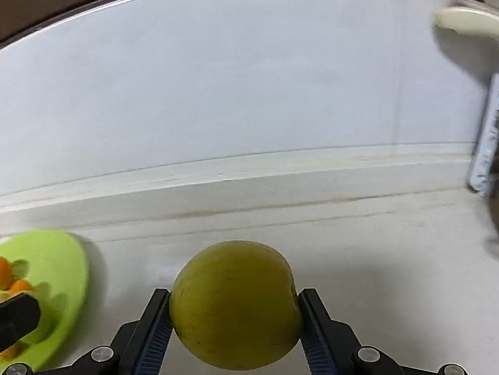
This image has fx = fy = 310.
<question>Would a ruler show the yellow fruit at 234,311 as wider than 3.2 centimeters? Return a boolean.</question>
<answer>True</answer>
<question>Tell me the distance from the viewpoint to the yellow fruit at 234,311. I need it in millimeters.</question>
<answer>~97 millimeters.</answer>
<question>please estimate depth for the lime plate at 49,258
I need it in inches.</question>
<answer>~12.3 inches.</answer>
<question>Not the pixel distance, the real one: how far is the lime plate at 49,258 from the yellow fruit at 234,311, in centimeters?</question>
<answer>~30.7 centimeters.</answer>
